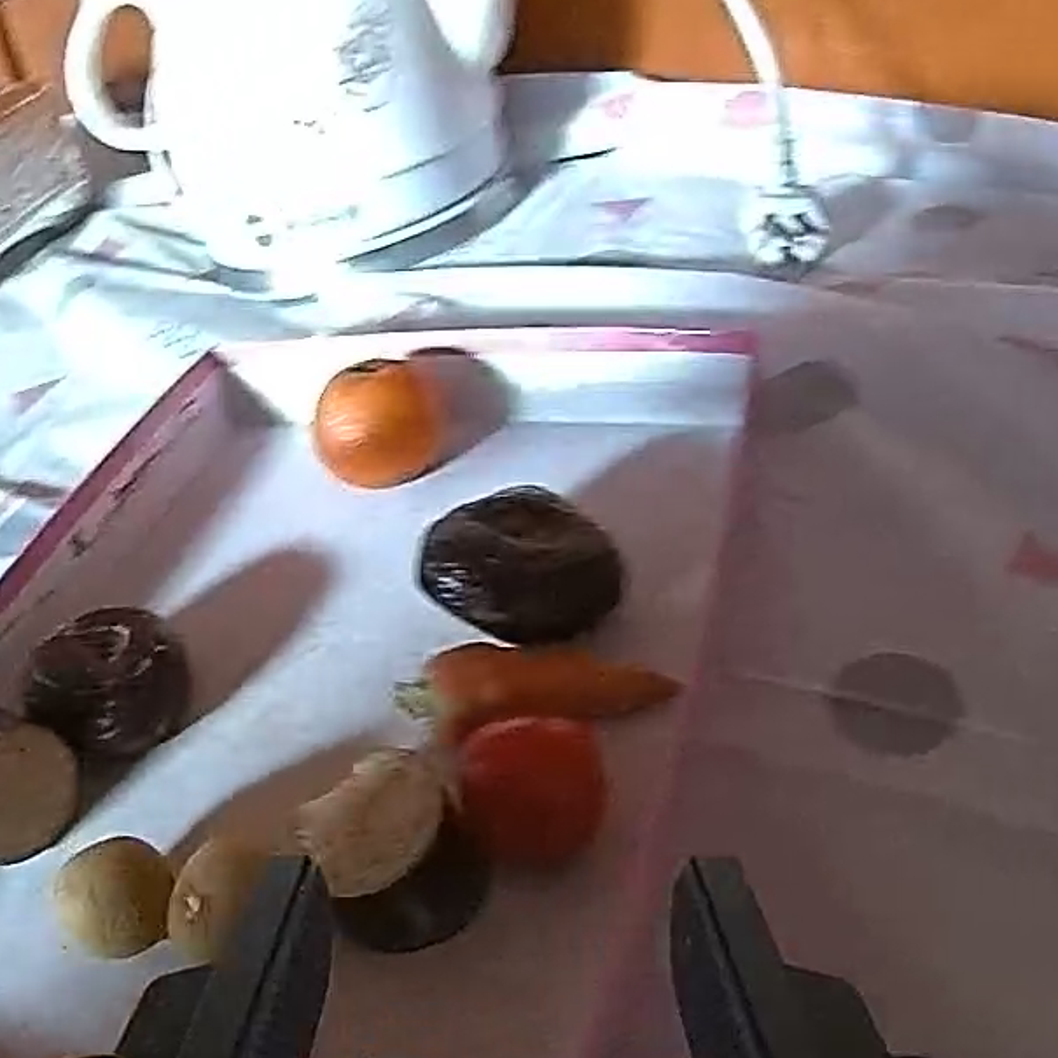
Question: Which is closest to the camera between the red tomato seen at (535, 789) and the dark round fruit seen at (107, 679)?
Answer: The red tomato.

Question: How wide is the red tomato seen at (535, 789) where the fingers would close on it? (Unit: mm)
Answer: Approx. 27 mm.

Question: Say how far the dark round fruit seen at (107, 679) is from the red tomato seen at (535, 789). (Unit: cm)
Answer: Approx. 10.9 cm.

